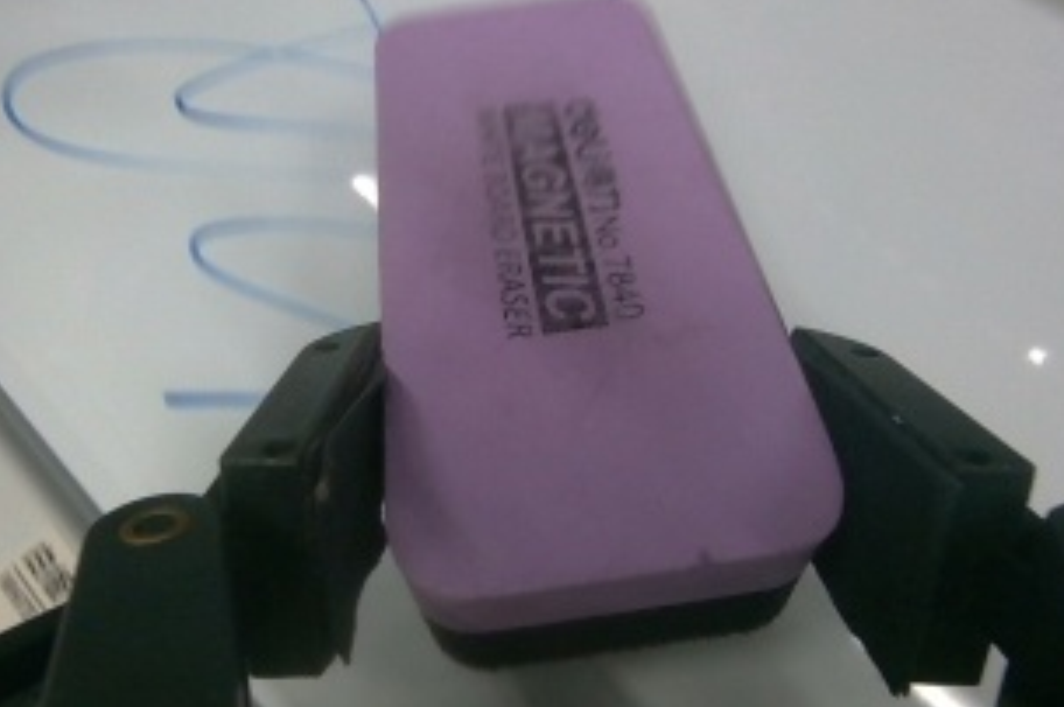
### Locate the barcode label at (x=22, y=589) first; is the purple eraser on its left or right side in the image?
Right.

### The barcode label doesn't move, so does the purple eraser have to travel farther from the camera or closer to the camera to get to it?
Farther.

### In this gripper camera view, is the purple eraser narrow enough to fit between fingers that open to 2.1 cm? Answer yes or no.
No.

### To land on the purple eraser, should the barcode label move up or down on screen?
Up.

